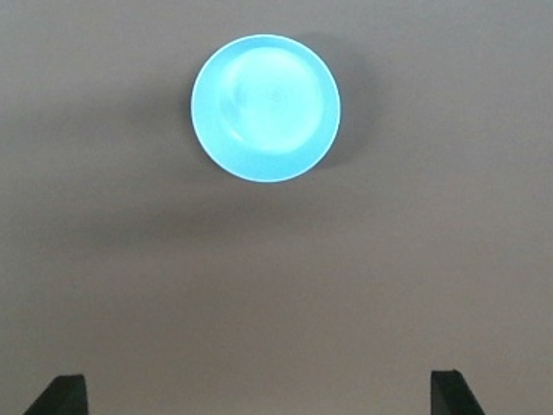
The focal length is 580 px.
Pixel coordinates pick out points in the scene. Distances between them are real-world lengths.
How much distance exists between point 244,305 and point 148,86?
0.230 meters

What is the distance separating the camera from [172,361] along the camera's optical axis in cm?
60.8

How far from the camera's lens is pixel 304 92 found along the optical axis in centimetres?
50.4

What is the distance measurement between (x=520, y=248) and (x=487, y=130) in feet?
0.397

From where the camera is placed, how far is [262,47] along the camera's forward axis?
0.491 m

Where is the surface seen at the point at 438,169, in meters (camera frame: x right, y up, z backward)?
(0.146, 0.035, -0.521)

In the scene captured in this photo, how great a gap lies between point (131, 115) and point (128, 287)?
0.567 ft

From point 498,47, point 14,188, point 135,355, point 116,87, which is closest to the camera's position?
point 498,47

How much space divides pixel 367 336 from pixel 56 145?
348 mm

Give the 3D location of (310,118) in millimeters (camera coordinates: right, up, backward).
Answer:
(30, 79, -511)

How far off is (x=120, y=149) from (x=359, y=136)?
0.217 meters

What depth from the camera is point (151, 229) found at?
0.559m

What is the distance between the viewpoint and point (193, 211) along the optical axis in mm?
550

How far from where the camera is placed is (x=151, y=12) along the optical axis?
0.489m

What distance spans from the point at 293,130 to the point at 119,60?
0.538 ft

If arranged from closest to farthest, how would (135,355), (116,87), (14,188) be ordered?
(116,87), (14,188), (135,355)

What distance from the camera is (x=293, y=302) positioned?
576mm

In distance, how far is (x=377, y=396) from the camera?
606 mm

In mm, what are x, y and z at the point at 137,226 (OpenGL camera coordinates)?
(-131, -17, -559)

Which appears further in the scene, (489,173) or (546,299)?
(546,299)

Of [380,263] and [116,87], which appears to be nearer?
[116,87]

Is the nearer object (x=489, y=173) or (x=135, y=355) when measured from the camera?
(x=489, y=173)

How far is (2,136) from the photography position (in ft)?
1.760
